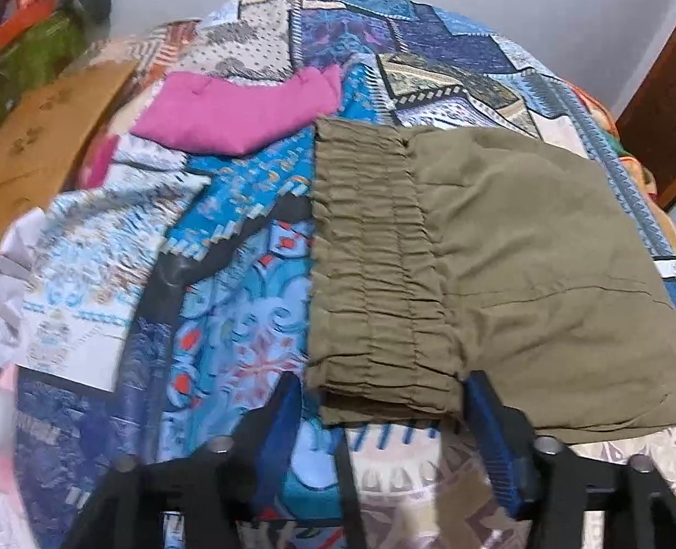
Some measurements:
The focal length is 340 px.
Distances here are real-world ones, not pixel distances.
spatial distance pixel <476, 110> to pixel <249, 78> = 0.33 m.
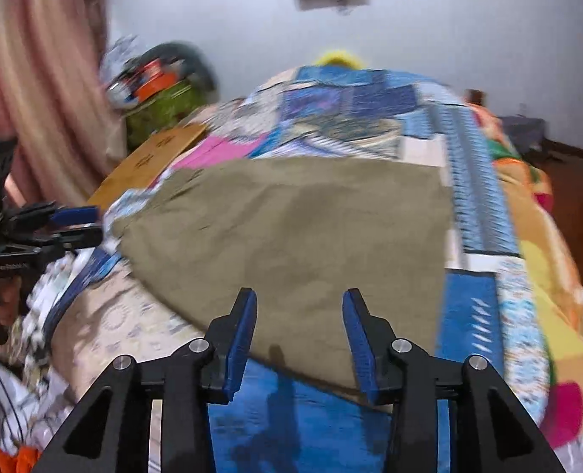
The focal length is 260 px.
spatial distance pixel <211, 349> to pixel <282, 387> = 0.10 m.
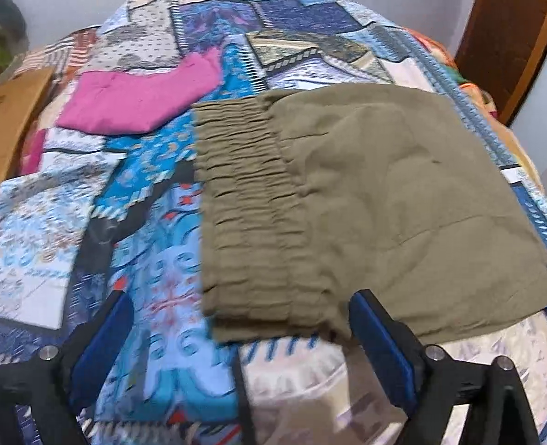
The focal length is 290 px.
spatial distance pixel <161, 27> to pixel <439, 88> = 0.58 m.
